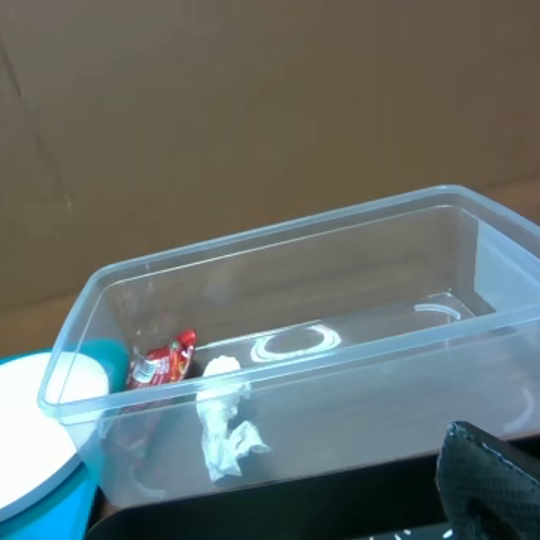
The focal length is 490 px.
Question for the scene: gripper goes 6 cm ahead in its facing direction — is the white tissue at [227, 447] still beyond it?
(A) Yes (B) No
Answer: (A)
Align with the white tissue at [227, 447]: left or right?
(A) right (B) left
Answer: (A)
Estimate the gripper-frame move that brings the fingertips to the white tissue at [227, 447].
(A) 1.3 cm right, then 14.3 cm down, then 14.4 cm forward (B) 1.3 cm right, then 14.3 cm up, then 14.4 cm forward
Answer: (A)
